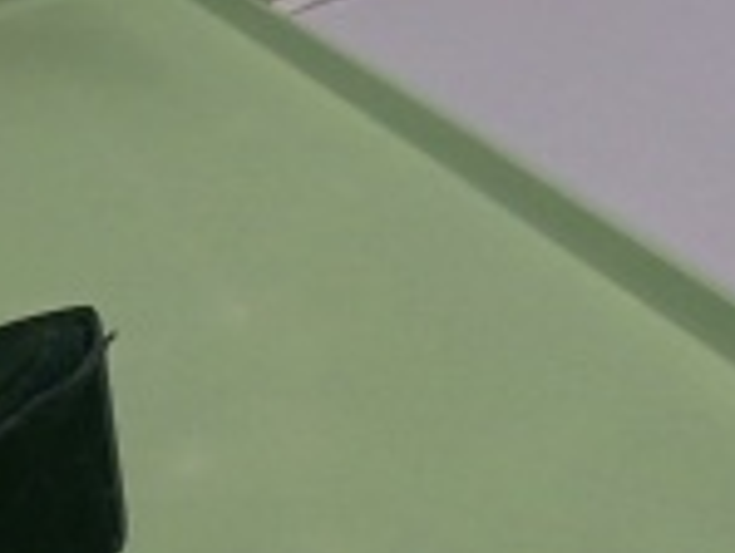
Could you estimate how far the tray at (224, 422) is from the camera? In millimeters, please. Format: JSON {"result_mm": 243}
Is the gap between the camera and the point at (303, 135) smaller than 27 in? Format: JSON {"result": true}
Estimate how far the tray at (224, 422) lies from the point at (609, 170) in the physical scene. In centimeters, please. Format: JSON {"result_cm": 14.0}
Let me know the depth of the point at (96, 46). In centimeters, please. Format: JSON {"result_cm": 39.9}
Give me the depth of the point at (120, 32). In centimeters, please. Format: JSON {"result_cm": 40.7}
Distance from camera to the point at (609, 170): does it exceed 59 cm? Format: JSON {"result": false}
